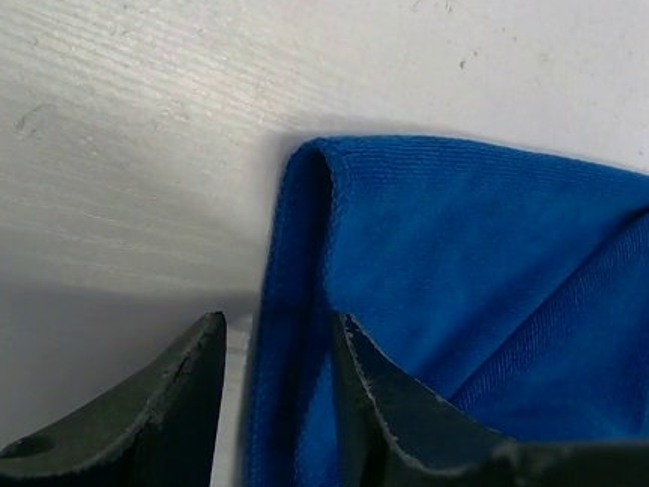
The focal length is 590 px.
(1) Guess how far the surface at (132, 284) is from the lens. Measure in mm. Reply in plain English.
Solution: It's about 136 mm away.
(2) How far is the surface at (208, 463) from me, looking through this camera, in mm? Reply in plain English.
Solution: Roughly 119 mm from the viewpoint.
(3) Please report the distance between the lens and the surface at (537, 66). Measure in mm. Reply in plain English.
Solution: Looks like 199 mm.
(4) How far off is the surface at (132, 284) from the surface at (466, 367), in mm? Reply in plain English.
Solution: Looks like 120 mm.
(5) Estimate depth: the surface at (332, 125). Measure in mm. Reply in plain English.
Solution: Around 157 mm.
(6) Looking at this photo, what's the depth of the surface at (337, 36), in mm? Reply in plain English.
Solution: Looks like 151 mm.
